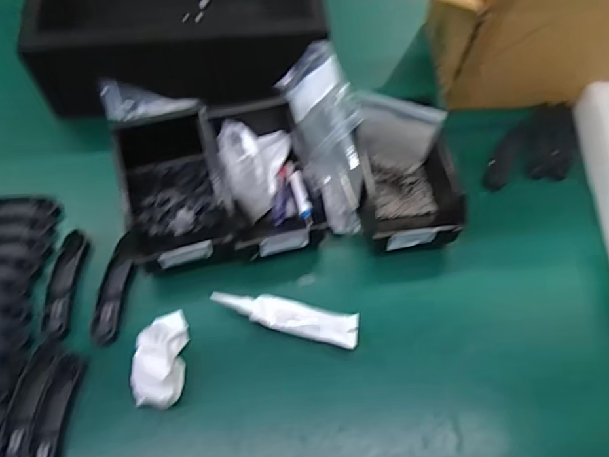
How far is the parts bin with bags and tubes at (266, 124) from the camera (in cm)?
55.3
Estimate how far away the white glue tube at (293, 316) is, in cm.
50.1
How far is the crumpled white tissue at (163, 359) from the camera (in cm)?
46.4
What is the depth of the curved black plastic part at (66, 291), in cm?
50.9
